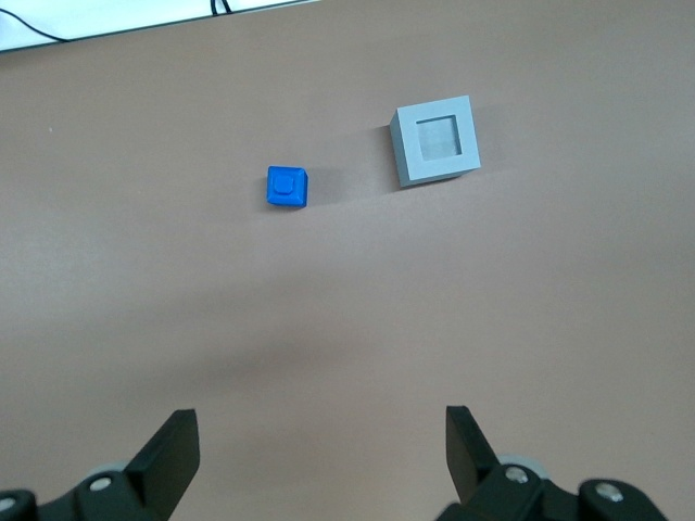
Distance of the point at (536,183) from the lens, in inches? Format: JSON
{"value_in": 23.6}
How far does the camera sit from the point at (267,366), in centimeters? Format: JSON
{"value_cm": 60.1}
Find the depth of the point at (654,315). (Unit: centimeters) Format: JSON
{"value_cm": 61.4}
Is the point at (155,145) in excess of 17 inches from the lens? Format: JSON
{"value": true}
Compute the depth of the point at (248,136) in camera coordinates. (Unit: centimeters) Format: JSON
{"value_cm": 58.4}
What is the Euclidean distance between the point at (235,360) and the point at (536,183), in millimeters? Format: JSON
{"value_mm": 503}
